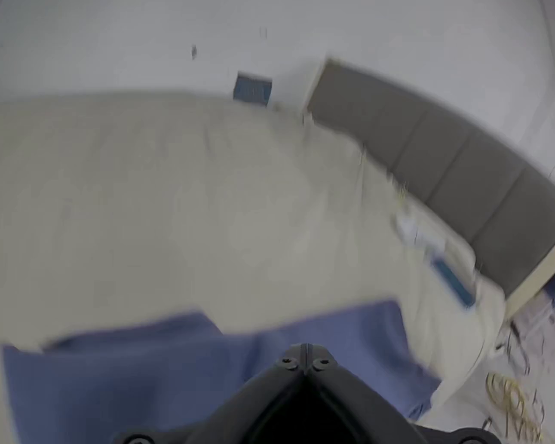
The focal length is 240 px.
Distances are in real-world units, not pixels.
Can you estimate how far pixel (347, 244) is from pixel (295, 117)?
As the crow flies, pixel (295, 117) to pixel (347, 244) is 758 millimeters.
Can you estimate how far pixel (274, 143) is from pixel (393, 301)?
As the crow flies, pixel (393, 301) to pixel (274, 143) is 492 millimeters.
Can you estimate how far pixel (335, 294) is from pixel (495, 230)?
As the crow flies, pixel (495, 230) to pixel (335, 294) is 440 millimeters.
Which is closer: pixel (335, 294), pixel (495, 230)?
Of pixel (335, 294) and pixel (495, 230), the lower depth value goes to pixel (335, 294).
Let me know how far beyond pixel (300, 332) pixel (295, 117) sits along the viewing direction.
The depth offset of pixel (295, 117) relative to pixel (300, 332) is 728 millimeters.
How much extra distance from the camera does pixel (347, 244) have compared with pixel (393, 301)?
How much farther pixel (347, 244) is than pixel (393, 301) from the camera: 75 millimeters.
